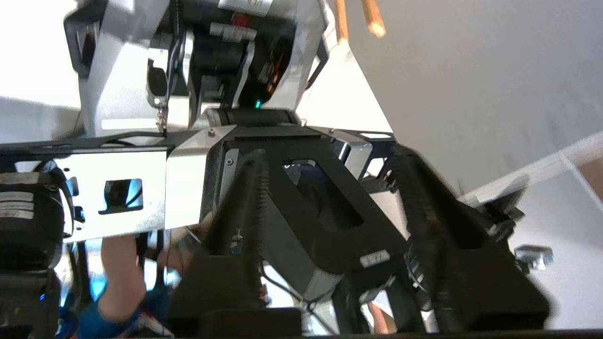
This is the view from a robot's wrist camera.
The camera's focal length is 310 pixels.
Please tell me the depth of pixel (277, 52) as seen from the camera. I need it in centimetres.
72.0 cm
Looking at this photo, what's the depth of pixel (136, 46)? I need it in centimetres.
58.4 cm
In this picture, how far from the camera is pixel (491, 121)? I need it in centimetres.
18.2 cm
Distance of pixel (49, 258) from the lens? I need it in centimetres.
31.1 cm
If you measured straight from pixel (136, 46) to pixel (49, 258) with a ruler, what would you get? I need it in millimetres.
430 mm
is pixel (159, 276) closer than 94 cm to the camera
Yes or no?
No
